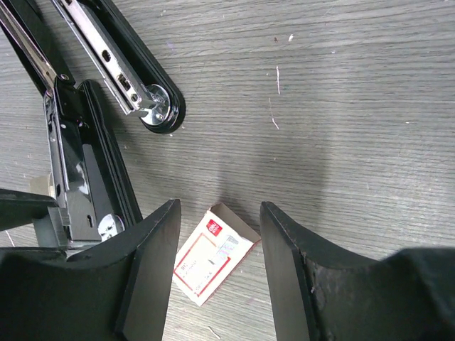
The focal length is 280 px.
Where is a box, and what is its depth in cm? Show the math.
Position in the image: (222, 239)
Edges: (190, 236), (230, 271)
Apparent size = √((230 - 190)² + (271 - 236)²) = 53 px
True size ≈ 3.6 cm
Distance = focal length × true size / apparent size = 280 × 3.6 / 53 = 19.0 cm
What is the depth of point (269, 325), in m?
0.197
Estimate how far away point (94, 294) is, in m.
0.053
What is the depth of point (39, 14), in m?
0.239
